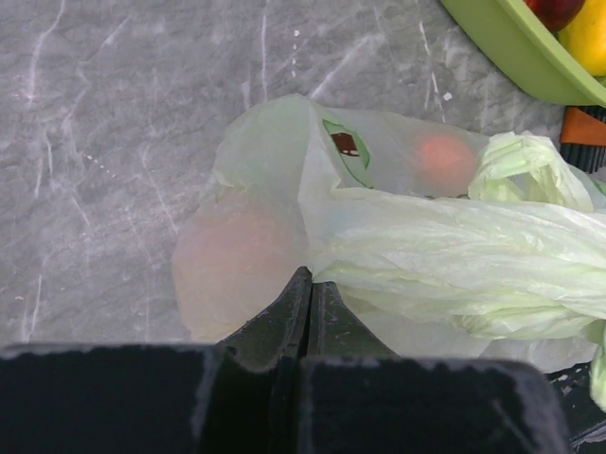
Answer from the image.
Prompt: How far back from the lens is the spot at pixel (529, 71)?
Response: roughly 28.9 cm

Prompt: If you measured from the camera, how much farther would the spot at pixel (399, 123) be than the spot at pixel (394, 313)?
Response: roughly 14.1 cm

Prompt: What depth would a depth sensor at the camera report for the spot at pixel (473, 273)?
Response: roughly 14.2 cm

